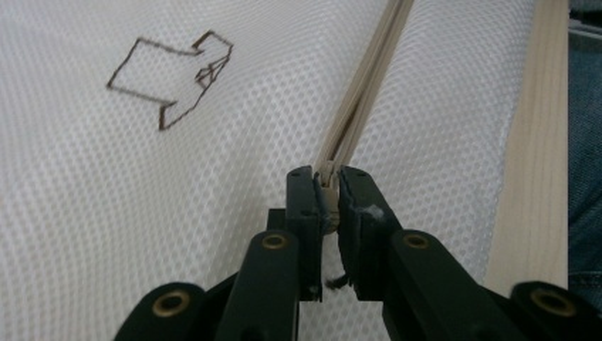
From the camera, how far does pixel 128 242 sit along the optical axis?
134mm

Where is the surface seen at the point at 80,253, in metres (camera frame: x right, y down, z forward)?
(-0.096, 0.036, 0.132)

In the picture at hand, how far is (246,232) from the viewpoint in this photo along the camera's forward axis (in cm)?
12.0

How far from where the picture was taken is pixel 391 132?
0.466 feet

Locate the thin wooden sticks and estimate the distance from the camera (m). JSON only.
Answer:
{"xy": [362, 100], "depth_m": 0.147}

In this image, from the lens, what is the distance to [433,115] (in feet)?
0.494

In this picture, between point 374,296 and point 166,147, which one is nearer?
point 374,296

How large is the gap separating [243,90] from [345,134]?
0.058 m

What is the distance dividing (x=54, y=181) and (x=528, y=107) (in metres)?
0.238

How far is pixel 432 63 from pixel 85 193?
0.182 metres

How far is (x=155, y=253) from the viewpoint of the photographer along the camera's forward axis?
0.131 metres

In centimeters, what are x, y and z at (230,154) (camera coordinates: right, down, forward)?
(-3.3, -0.8, 14.3)

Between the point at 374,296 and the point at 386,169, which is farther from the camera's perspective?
the point at 386,169

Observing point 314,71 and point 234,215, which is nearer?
point 234,215

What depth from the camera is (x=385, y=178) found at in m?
0.131

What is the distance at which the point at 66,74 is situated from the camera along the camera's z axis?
0.163 meters

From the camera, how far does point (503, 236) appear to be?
0.443 feet

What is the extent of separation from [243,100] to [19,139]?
11.0 cm
